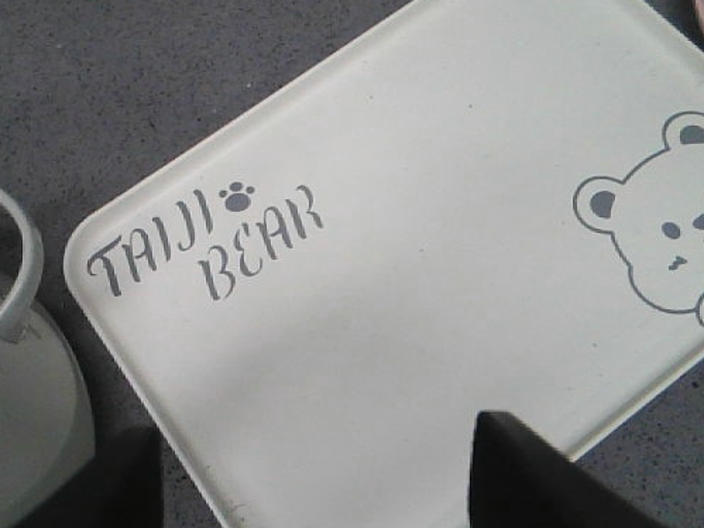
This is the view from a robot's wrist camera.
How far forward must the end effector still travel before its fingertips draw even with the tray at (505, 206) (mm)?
288 mm.
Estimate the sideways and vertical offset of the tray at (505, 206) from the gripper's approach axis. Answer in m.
Right: 0.115 m, then down: 0.031 m.
